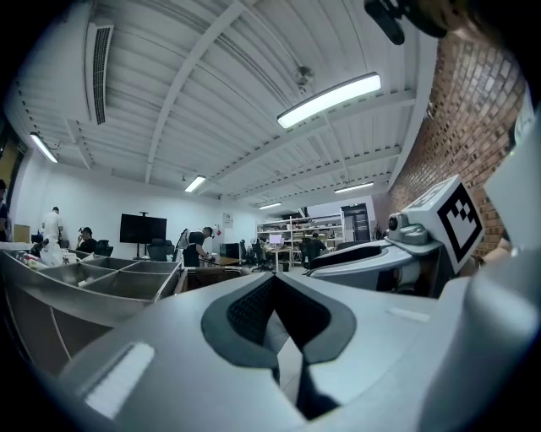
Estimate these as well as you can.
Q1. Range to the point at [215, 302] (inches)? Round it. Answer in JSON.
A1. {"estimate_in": 2}

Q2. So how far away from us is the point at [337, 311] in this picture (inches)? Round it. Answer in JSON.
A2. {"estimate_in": 2}

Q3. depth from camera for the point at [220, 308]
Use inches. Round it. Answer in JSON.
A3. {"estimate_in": 2}

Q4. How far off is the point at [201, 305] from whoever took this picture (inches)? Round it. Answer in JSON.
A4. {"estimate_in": 2}

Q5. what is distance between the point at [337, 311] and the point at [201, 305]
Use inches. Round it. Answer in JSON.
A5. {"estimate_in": 3}

